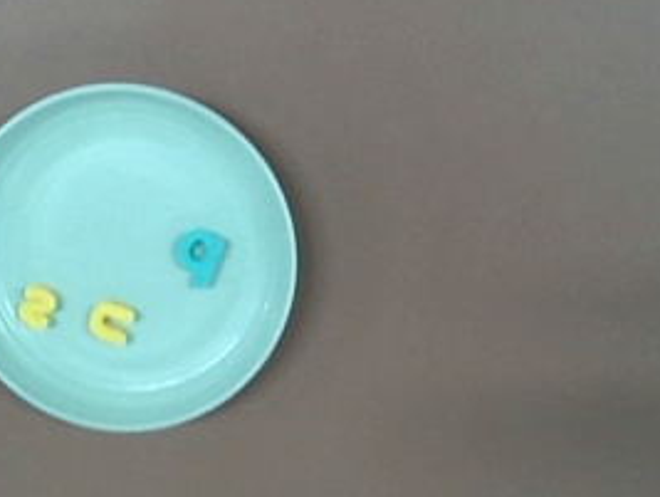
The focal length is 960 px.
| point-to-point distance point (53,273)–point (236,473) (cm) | 16.3 |
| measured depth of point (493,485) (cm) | 58.3 |
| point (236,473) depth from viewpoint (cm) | 58.0 |
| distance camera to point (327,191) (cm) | 55.2 |
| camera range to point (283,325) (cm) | 53.7 |
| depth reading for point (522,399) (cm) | 57.5 |
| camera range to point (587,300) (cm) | 56.5 |
